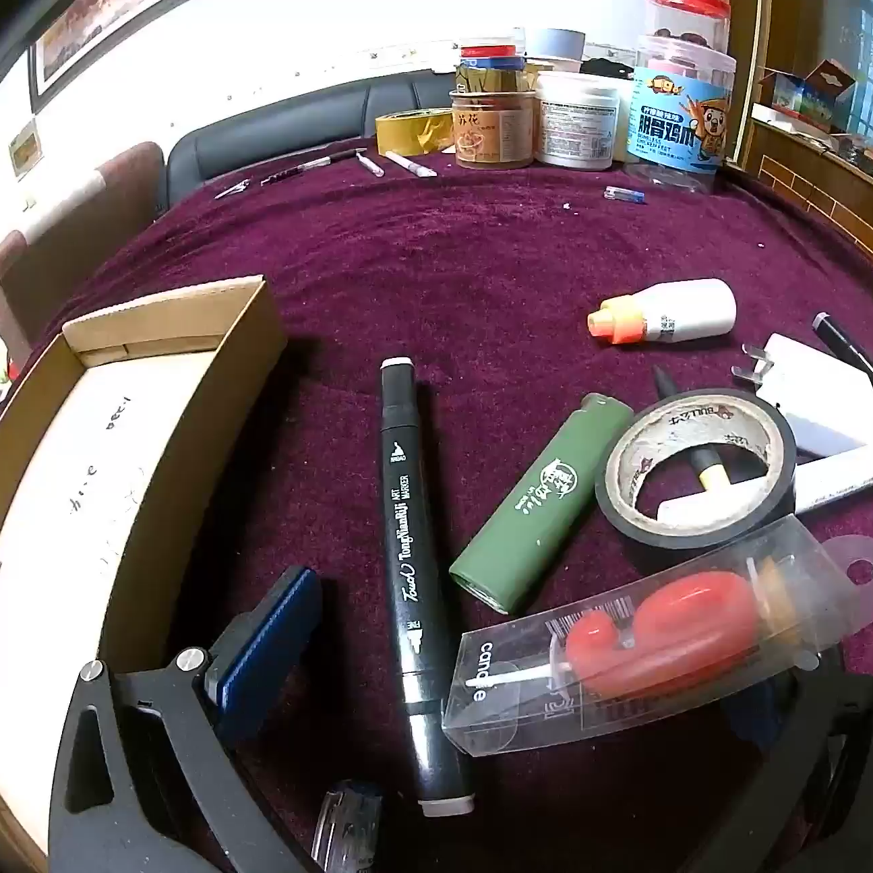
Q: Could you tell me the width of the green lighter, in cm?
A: about 2.0 cm
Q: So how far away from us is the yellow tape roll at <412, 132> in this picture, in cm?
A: about 36.3 cm
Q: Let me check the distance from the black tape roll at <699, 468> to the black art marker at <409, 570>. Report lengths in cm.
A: about 9.7 cm
